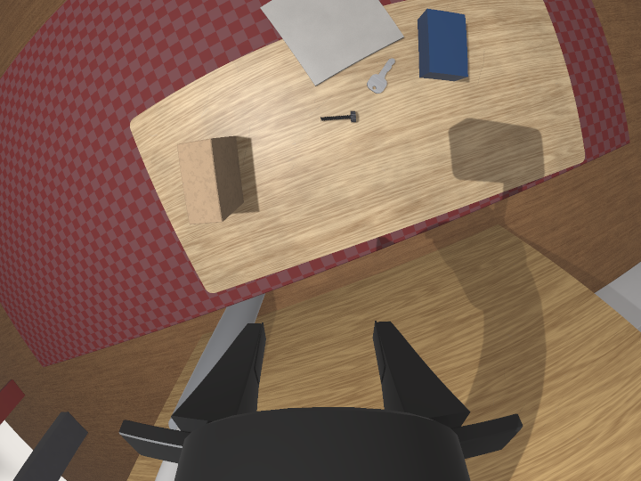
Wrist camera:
Could you estimate how far the bolt near column 339, row 117 is from the camera?
30.0 centimetres
How far is the box near column 210, row 179 from where the picture was taken?
25.6 centimetres
what is distance of the key near column 380, row 77 to the camera
28.7 centimetres
Roughly how far is the block near column 442, row 45 from the key near column 380, row 77 in the actual scene?
7.3 centimetres
What is the true 3D distance from the tile near column 331, row 32 to the box near column 210, row 179?
18.9 centimetres
The point at column 380, row 55 and the block near column 442, row 45: which one is nearer to the camera?
The block near column 442, row 45
What's the distance from my viewpoint to the tile near column 331, row 32?
27.0 centimetres
